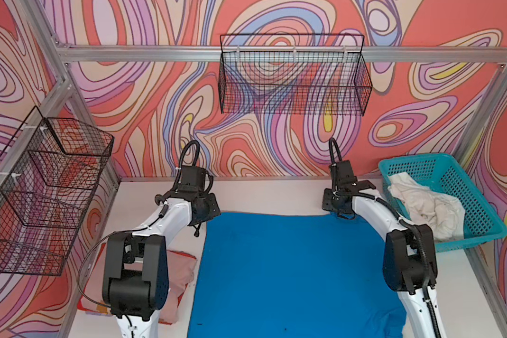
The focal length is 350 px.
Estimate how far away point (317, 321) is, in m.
0.895
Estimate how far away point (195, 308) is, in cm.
92.5
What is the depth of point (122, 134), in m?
1.136
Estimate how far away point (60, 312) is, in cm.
94.9
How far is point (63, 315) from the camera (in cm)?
95.8
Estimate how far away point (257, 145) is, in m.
1.187
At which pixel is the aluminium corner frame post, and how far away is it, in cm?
(84, 105), 103.0 cm
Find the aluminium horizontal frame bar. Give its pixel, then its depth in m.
(219, 54), 0.893 m
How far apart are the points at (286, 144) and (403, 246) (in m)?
0.614
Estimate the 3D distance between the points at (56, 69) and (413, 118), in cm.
105.4
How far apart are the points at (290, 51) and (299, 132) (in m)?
0.299
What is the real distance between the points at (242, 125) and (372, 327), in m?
0.710
